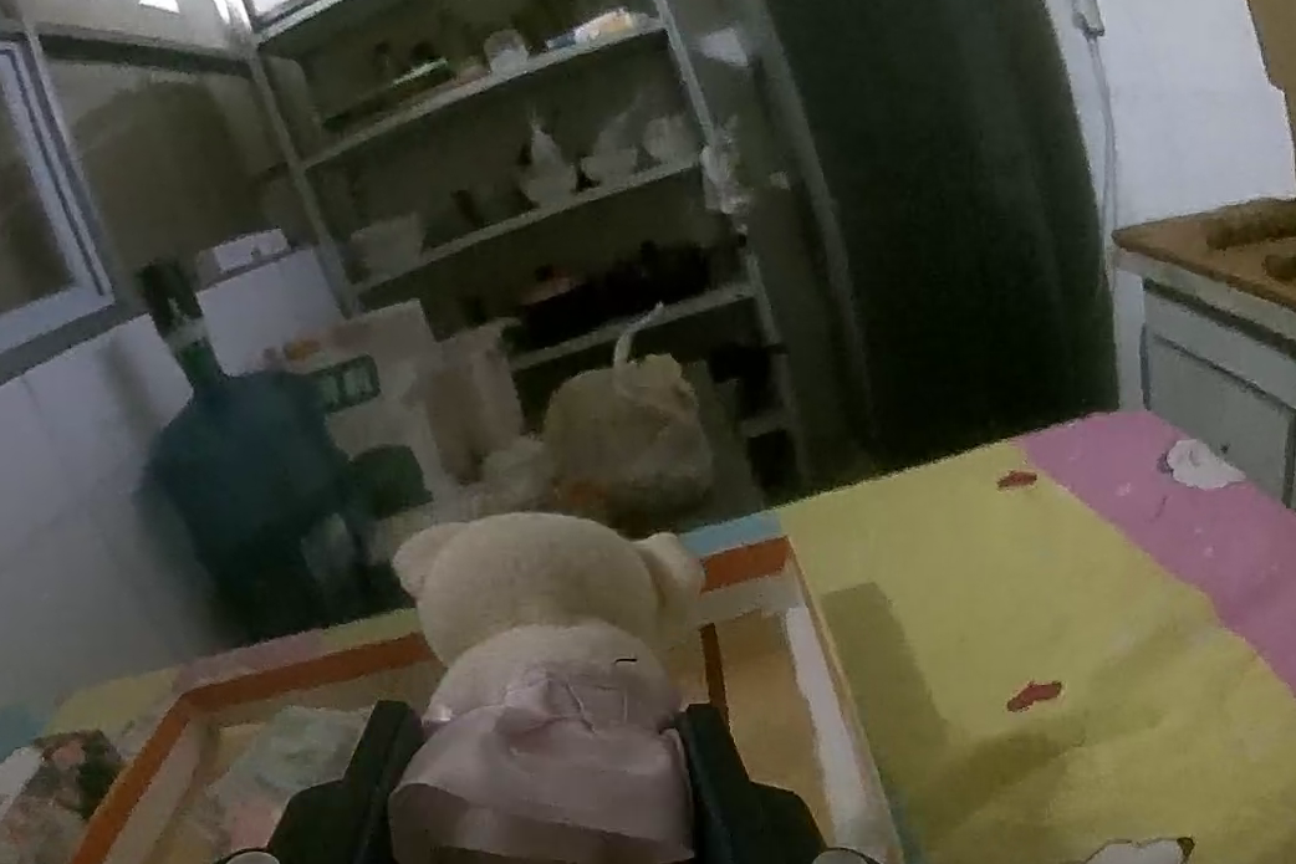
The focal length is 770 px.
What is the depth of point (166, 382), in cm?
110.6
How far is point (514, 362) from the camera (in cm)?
184.2
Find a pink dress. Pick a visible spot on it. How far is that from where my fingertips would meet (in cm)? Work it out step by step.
Where the fingertips would meet: pixel (560, 734), depth ≈ 12.9 cm
Pink dress: pixel (572, 770), depth ≈ 9.2 cm
Ahead = object depth - fingertip depth = 9.2 - 12.9 = -3.7 cm
Right of the fingertips ≈ 0.1 cm
Down from the fingertips ≈ -0.6 cm
Straight-line distance = √(ahead² + right² + down²) = √((-3.7)² + 0.1² + (-0.6)²) = 3.7 cm
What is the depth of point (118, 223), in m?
1.181
